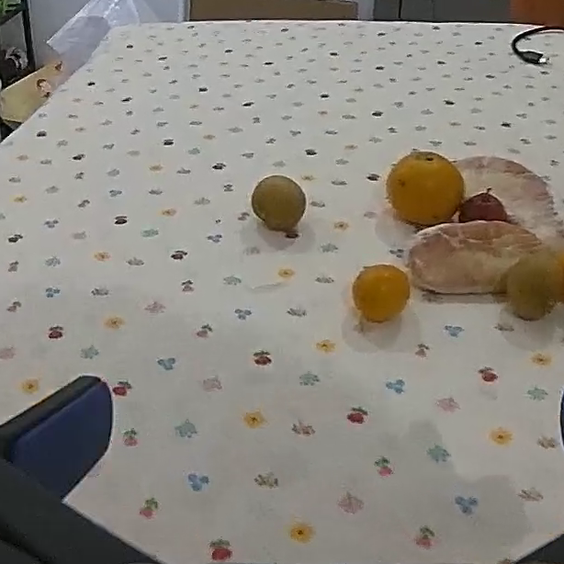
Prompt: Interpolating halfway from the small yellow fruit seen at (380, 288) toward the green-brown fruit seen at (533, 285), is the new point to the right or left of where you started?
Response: right

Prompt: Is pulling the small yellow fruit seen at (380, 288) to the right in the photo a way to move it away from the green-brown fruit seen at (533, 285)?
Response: no

